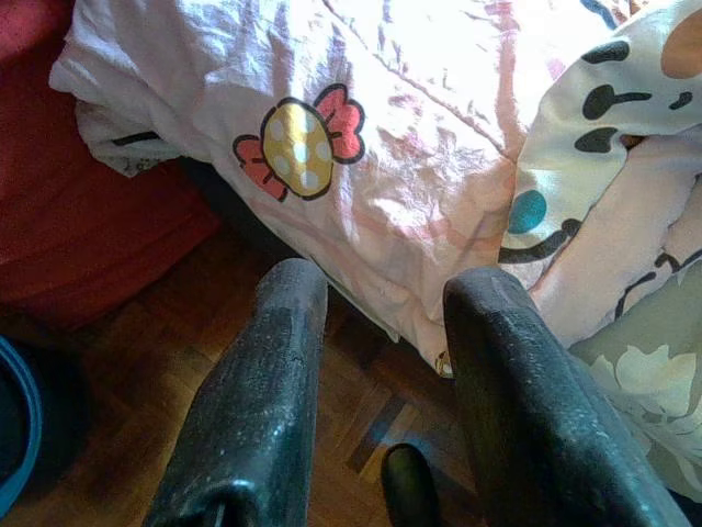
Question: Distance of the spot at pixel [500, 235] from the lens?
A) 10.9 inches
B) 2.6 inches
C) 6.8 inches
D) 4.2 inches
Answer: A) 10.9 inches

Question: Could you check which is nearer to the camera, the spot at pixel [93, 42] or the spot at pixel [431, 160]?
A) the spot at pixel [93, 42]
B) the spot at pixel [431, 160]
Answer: B) the spot at pixel [431, 160]

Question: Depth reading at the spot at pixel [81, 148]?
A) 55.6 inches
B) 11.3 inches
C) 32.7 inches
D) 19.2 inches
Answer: D) 19.2 inches

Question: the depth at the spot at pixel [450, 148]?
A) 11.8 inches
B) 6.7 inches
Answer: A) 11.8 inches

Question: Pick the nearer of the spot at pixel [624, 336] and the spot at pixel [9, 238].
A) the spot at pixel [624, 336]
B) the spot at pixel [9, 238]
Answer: A) the spot at pixel [624, 336]

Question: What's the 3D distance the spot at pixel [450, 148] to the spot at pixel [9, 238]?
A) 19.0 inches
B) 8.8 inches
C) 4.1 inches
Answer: A) 19.0 inches

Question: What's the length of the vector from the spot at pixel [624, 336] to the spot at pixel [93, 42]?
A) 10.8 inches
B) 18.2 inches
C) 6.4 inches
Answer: B) 18.2 inches

